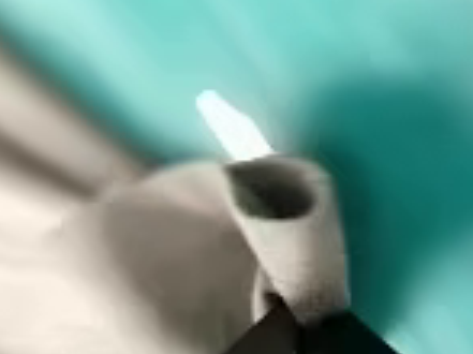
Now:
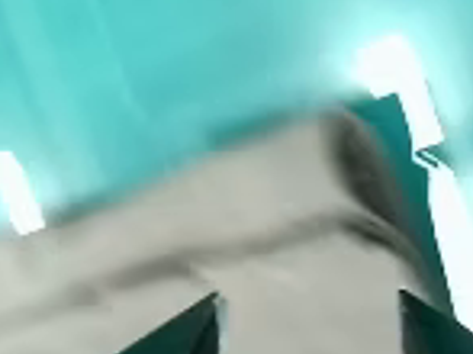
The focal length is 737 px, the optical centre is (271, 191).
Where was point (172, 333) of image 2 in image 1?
on the gripper
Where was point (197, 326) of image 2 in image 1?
on the gripper
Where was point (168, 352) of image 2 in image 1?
on the gripper
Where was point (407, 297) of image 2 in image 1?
on the gripper
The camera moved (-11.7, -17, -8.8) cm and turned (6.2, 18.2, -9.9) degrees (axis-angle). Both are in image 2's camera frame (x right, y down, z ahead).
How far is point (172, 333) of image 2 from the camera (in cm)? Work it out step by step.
Match in image 1: it moves with the camera, so can't triangulate
Depth by eye ~ 13.7 cm
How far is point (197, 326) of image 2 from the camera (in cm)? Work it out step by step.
Match in image 1: it moves with the camera, so can't triangulate
Depth by eye ~ 14.0 cm
